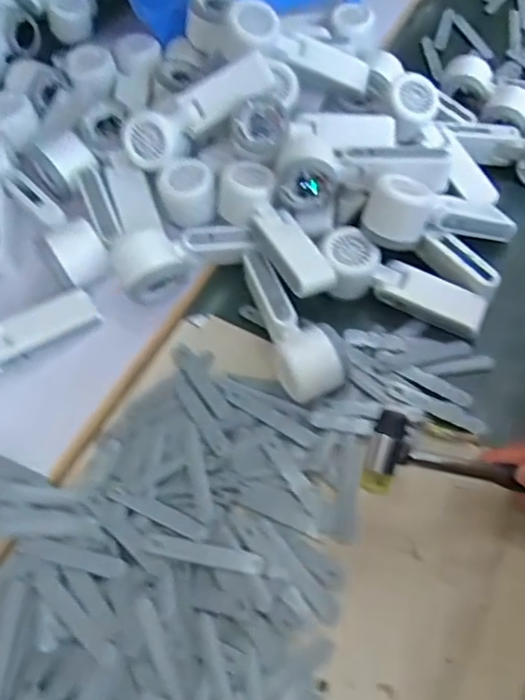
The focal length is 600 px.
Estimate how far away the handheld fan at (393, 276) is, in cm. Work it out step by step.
Edges: (319, 247), (478, 334)
Physical size ≈ 17.7 cm
Size in the image = √((478 - 319)² + (334 - 247)²) = 181 px
Depth = focal length · physical size / size in the image = 600 · 17.7 / 181 = 58.7 cm
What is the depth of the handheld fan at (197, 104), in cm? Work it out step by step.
Edges: (125, 152), (273, 74)
Physical size ≈ 17.3 cm
Size in the image = √((273 - 125)² + (152 - 74)²) = 167 px
Depth = focal length · physical size / size in the image = 600 · 17.3 / 167 = 62.2 cm
